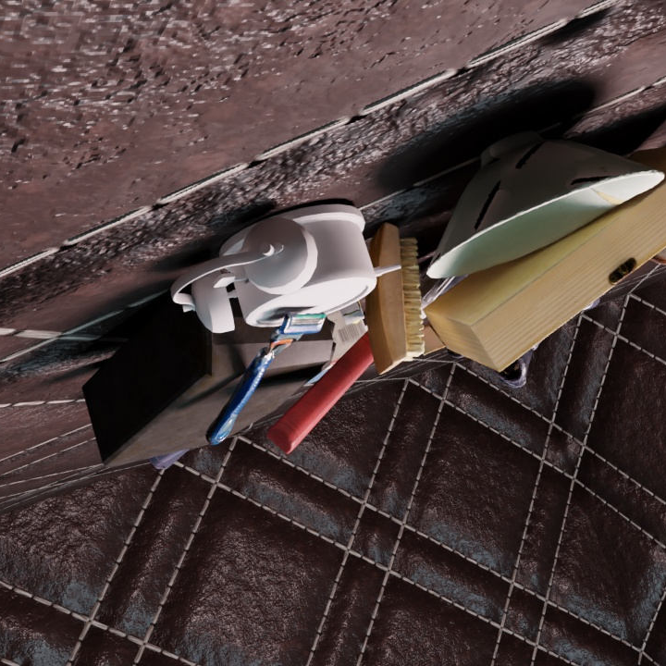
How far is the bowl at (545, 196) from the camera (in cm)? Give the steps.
Edge pixels: (428, 277), (648, 167)
Real size parallel to the image plane ≈ 17.0 cm
Size in pixels = √((648 - 428)² + (277 - 167)²) = 246 px
Focal length ≈ 850 px
Distance from the camera = focal length · real size / size in pixels = 850 · 17.0 / 246 = 58.7 cm
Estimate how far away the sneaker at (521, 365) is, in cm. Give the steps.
Edge pixels: (424, 294), (526, 383)
Real size parallel to the image plane ≈ 15.5 cm
Size in pixels = √((526 - 424)² + (383 - 294)²) = 135 px
Distance from the camera = focal length · real size / size in pixels = 850 · 15.5 / 135 = 97.6 cm
